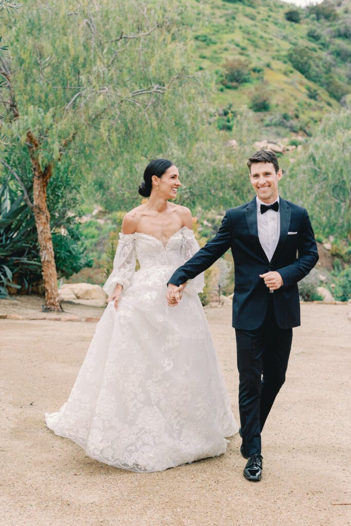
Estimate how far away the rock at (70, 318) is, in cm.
1064.8
